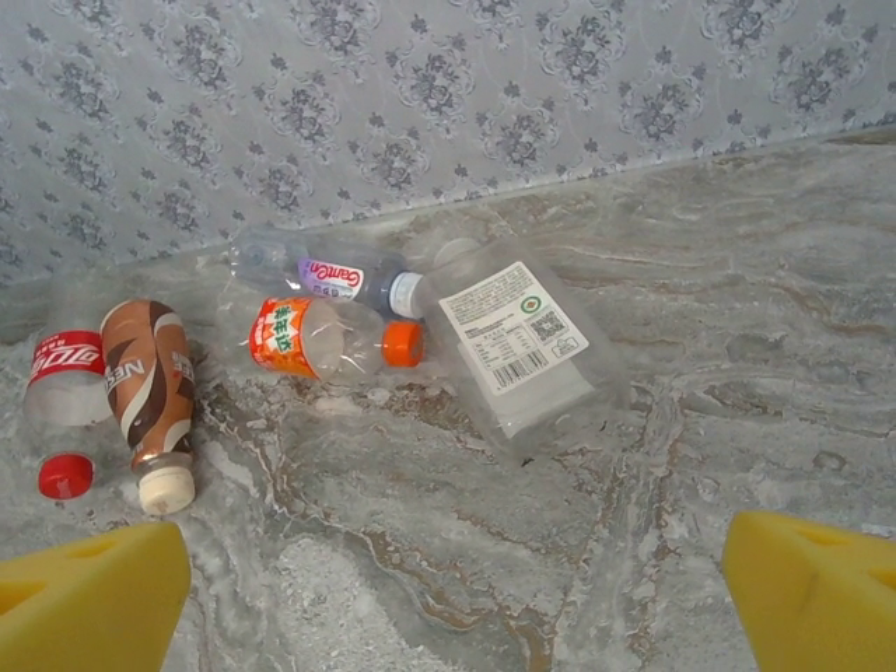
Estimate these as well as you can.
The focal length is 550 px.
Operator: A box must be placed so both the white printed label located at (511, 328) and the red cap located at (66, 475) are to its right in the image. Which one should it sit just beside, the white printed label located at (511, 328) or the red cap located at (66, 475)?
[A] the red cap
[B] the white printed label
Robot: [A] the red cap
Operator: Someone facing the camera is told to glance toward the red cap located at (66, 475). With 12 o'clock straight ahead, should they glance nearer 9 o'clock or 3 o'clock?
[A] 9 o'clock
[B] 3 o'clock
Robot: [B] 3 o'clock
